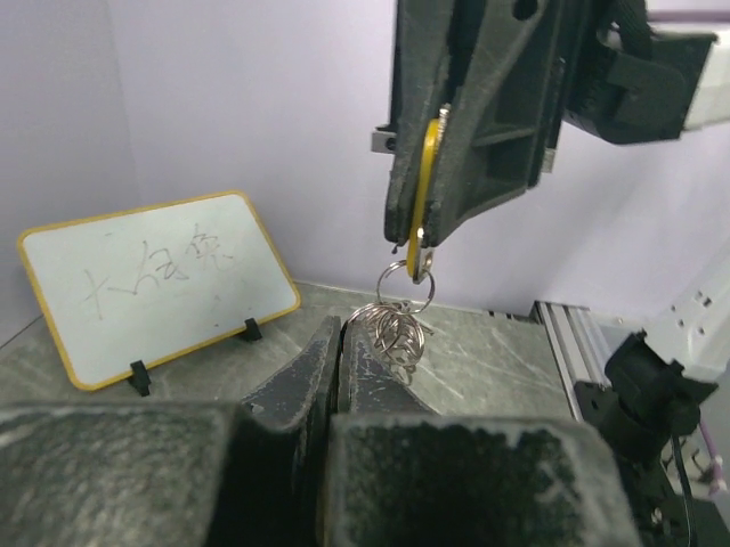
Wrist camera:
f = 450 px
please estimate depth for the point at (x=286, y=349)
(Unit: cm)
60.7 cm

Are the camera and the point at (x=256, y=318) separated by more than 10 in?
yes

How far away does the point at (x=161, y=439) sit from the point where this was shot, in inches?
1.3 in

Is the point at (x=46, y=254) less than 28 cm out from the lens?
no

